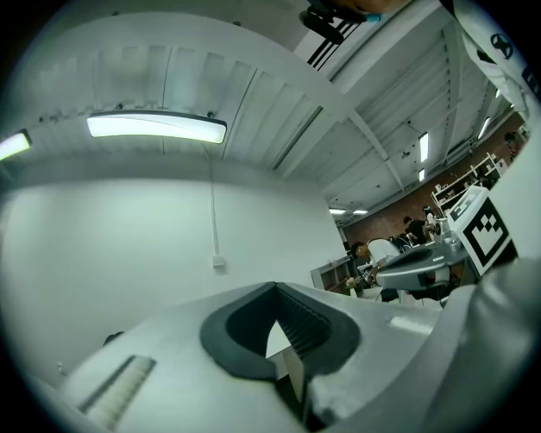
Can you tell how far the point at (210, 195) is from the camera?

~48.5 in

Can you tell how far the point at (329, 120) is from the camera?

~46.0 in

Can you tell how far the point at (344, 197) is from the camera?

~137.7 in

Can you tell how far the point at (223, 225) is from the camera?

~46.1 in

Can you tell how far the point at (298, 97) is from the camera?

~40.1 in

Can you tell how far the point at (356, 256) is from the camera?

~61.1 in

